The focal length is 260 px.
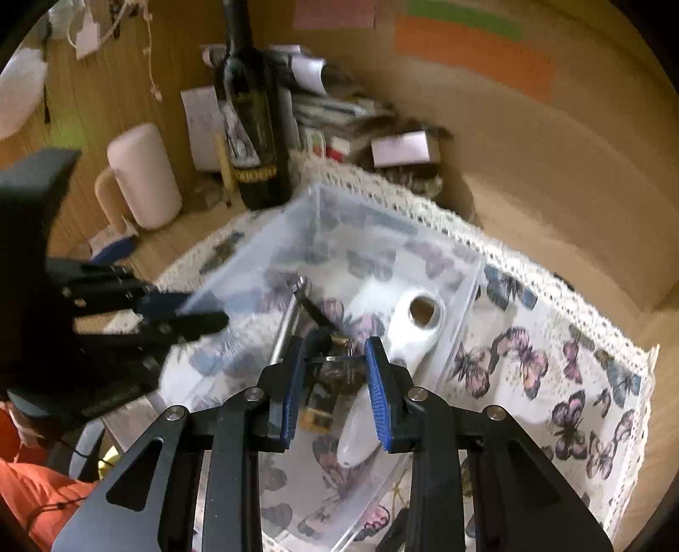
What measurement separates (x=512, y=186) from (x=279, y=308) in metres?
0.33

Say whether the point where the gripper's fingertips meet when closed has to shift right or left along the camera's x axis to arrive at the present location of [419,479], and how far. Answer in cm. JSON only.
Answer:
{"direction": "right", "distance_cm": 1.9}

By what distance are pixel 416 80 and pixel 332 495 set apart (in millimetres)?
445

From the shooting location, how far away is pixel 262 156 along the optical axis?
0.904 ft

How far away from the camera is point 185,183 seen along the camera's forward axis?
0.37m

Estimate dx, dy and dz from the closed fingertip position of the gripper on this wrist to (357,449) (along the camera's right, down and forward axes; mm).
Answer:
(15, 77, 23)

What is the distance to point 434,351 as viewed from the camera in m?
0.19

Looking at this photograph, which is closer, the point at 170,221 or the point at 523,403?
the point at 523,403

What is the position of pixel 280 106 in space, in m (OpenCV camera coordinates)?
(-0.062, -0.206, 0.254)

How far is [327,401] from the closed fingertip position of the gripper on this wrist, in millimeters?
68

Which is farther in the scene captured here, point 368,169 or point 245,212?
point 245,212

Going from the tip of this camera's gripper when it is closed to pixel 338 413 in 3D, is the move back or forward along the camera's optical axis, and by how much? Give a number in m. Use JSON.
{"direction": "forward", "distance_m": 0.051}

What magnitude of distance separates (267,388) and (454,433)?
6.2cm

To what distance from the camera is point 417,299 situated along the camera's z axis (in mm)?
201

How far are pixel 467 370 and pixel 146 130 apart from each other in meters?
0.45

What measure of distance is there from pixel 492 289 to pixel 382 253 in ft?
0.42

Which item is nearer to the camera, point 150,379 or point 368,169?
point 150,379

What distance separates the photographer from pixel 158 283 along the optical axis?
25.4 centimetres

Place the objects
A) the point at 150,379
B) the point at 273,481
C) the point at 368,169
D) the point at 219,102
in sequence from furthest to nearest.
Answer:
the point at 368,169, the point at 219,102, the point at 273,481, the point at 150,379

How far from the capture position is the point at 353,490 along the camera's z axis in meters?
0.14

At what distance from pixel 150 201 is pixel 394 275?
337 mm

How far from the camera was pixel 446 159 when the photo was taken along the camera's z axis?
311mm

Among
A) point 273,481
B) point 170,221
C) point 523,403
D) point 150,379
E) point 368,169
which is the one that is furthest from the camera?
point 170,221

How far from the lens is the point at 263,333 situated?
0.725ft

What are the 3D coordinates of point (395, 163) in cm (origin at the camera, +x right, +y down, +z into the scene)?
(7.5, -14.3, 28.8)

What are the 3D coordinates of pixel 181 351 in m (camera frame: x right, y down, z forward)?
(-0.139, 0.064, 0.206)

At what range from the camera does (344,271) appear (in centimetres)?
26.4
